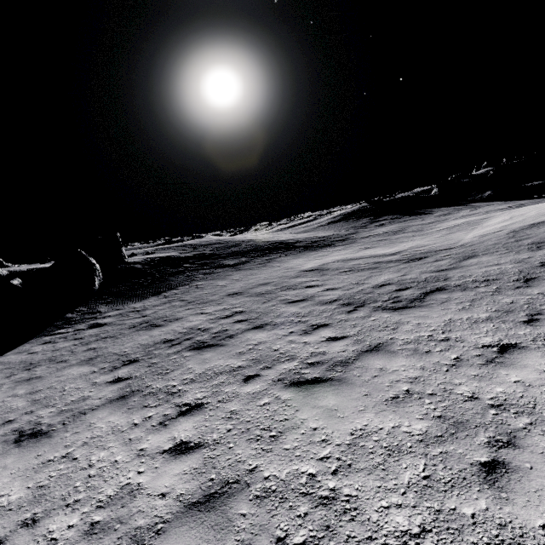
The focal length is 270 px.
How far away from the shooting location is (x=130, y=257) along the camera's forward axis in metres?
28.0

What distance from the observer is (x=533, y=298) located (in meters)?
6.49

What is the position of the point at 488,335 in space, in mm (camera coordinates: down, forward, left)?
(1238, 5391, -4270)

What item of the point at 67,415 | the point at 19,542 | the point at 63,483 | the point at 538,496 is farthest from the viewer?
the point at 67,415

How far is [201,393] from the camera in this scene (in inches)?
224

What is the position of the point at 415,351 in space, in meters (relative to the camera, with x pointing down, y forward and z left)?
(1.57, 5.43, -2.84)

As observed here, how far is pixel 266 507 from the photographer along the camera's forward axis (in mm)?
2971

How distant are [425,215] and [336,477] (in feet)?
109

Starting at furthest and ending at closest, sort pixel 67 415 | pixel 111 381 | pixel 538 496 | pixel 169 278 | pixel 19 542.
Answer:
pixel 169 278
pixel 111 381
pixel 67 415
pixel 19 542
pixel 538 496

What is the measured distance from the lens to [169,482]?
360cm

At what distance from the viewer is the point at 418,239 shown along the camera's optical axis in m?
18.2

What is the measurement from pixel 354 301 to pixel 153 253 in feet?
85.4

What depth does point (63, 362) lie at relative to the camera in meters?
9.56

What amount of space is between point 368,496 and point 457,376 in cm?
260

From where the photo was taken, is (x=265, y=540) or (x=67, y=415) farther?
(x=67, y=415)

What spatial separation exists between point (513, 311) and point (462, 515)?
5.37 m

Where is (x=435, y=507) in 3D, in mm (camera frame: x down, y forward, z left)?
(2240, 2602, -1557)

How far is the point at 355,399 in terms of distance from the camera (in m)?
4.40

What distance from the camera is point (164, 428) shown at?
478 cm

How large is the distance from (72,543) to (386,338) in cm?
601

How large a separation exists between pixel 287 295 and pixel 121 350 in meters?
6.61

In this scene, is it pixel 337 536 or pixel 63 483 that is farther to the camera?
pixel 63 483

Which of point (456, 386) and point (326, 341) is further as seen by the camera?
point (326, 341)
